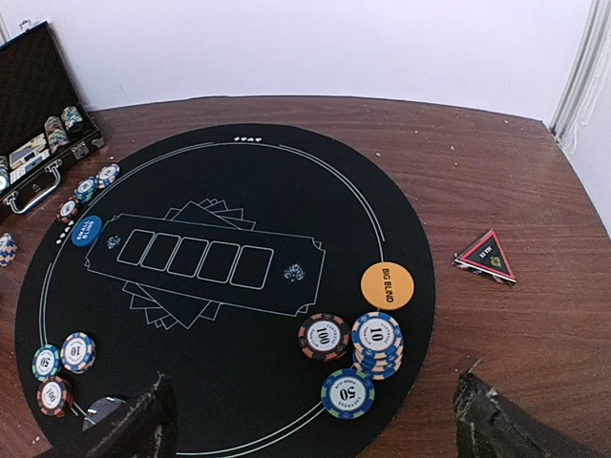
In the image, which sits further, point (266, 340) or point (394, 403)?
point (266, 340)

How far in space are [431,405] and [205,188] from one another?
0.335m

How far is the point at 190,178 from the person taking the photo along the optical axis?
1.297ft

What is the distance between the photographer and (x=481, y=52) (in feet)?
1.387

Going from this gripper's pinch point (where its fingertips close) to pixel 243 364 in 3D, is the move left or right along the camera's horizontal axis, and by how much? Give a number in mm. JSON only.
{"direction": "left", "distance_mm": 55}

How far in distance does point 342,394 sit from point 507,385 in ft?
0.469

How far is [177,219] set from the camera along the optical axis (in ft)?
1.151

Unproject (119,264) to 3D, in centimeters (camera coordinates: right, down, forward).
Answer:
(-20.8, 4.2, 31.2)

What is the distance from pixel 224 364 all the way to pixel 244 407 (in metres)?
0.041

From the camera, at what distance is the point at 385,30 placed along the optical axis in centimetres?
42.8

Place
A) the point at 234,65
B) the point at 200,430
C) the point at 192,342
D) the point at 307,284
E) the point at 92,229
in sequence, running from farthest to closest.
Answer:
the point at 234,65 → the point at 92,229 → the point at 307,284 → the point at 192,342 → the point at 200,430

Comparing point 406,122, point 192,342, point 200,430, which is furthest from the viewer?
point 406,122

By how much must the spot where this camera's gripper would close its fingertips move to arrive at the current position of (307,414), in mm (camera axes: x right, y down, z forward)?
(-3, 87, 125)

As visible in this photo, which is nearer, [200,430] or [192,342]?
[200,430]

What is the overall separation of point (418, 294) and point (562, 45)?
500mm

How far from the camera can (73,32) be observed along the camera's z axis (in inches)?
17.44

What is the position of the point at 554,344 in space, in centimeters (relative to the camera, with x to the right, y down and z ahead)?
(23.0, 11.2, 23.1)

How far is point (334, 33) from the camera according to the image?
44.5 cm

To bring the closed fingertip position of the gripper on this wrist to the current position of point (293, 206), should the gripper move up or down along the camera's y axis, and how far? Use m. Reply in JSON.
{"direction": "up", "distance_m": 0.076}

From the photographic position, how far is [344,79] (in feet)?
1.657

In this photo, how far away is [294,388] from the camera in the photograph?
0.231 metres

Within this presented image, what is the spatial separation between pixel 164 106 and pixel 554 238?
2.158ft

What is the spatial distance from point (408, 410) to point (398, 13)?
50.3cm

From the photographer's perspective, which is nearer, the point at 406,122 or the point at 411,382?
the point at 411,382

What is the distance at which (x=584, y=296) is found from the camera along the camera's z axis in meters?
0.258

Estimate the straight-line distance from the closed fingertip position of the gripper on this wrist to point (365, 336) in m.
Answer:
0.158

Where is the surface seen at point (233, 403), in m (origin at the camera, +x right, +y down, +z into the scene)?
(-0.060, 0.138, 0.223)
